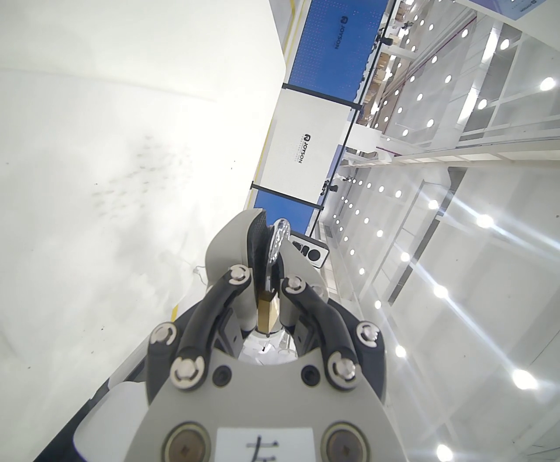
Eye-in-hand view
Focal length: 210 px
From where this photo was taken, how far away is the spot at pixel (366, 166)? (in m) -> 10.52 meters from the camera.
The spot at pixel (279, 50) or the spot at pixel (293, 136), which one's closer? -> That would be the spot at pixel (279, 50).
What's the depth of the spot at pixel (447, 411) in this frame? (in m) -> That's 5.30 meters.
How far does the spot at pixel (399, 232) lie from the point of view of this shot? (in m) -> Its depth is about 8.98 meters.
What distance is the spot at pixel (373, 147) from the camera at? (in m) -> Approximately 9.48 meters.
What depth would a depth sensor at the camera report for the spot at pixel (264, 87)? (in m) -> Approximately 0.44 meters.
